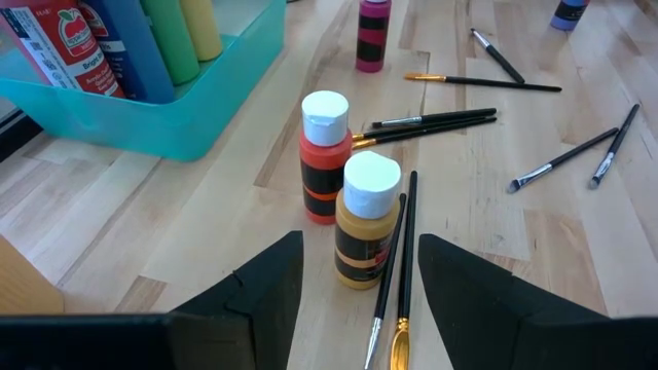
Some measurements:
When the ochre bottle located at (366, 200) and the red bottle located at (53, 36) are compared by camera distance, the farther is the red bottle.
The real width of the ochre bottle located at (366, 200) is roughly 0.031 m.
